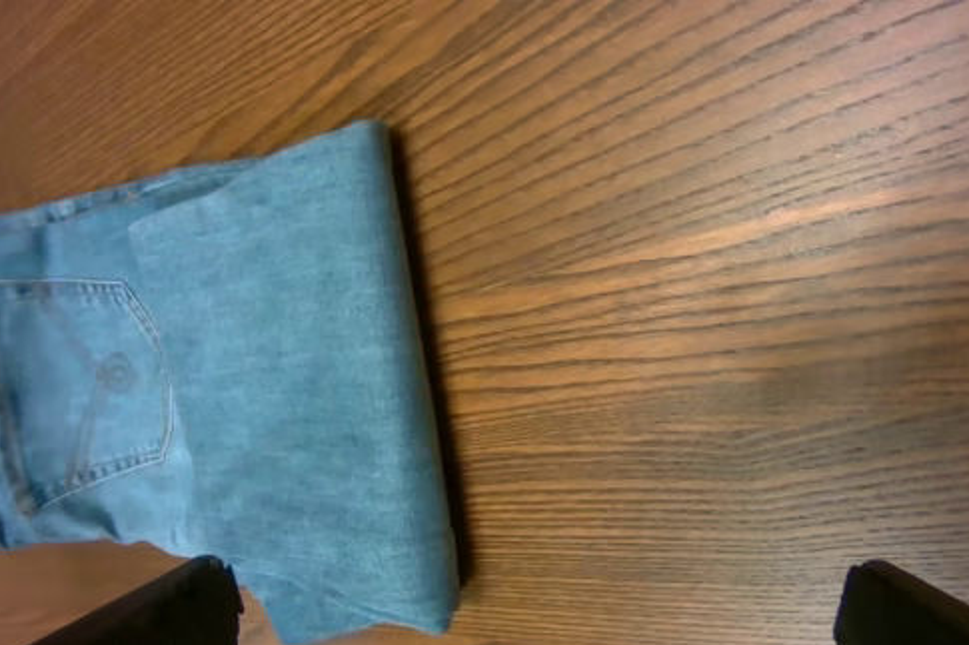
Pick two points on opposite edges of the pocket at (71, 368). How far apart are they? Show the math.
Physical span ≈ 12.8 cm
Opposite edges: (54, 280), (93, 482)
Span in the image = √((93 - 54)² + (482 - 280)²) = 206 px
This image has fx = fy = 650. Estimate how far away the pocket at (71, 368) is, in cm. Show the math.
Depth = focal length × physical span / span in the image = 650 × 12.8 / 206 = 40.4 cm
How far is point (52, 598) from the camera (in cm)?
53.3
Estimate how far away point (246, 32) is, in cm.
31.3
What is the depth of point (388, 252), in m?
0.271
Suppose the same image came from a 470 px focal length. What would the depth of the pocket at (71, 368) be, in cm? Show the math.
Depth = focal length × physical span / span in the image = 470 × 12.8 / 206 = 29.2 cm
